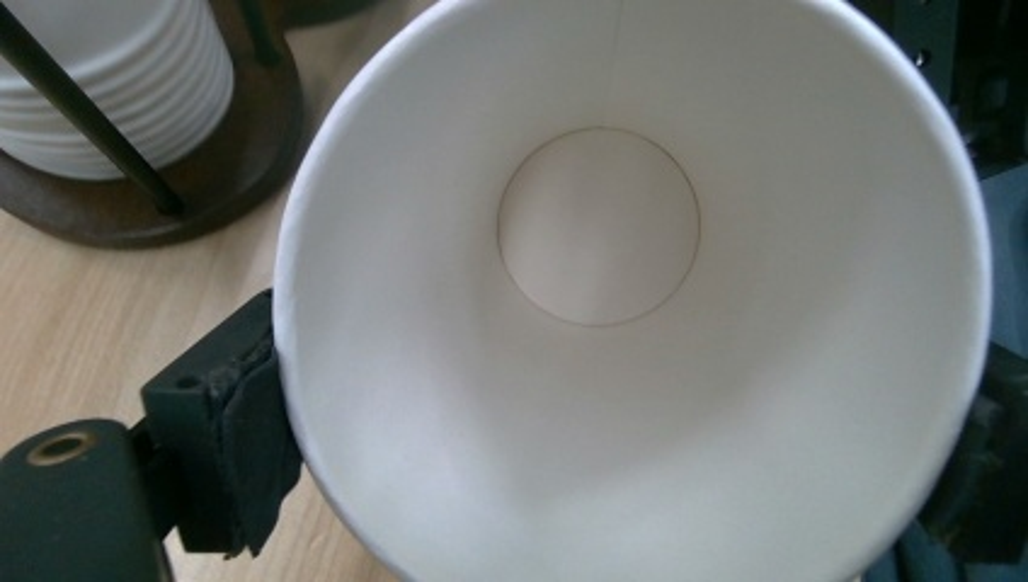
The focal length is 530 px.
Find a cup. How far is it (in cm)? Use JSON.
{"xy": [631, 292], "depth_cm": 14.3}
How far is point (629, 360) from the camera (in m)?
0.126
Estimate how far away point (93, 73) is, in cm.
13.0
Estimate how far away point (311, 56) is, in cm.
20.6
